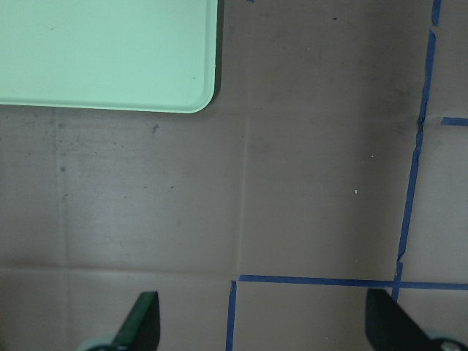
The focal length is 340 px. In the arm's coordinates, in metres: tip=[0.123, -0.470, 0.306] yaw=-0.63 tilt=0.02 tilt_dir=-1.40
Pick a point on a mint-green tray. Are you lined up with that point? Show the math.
Mint-green tray: pixel (142, 55)
Where the gripper would land: (243, 192)
Error right in the image ≈ -0.125 m
Error up in the image ≈ 0.182 m
Image right, in the arm's axes = (cos(yaw), sin(yaw)) = (cos(-0.63), sin(-0.63)) = (0.808, -0.589)
Image up, in the arm's axes = (-sin(yaw), cos(yaw)) = (0.589, 0.808)
Move = error right * image right + error up * image up = -0.125 * (0.808, -0.589) + 0.182 * (0.589, 0.808) = (0.006, 0.221) m
Goal = tip + move = (0.123, -0.470) + (0.006, 0.221) = (0.129, -0.249) m
Distance to move = sqrt(0.006^2 + 0.221^2) = 0.221 m
Lined up (within 0.02 m)? 0.221 >= 0.02, so no
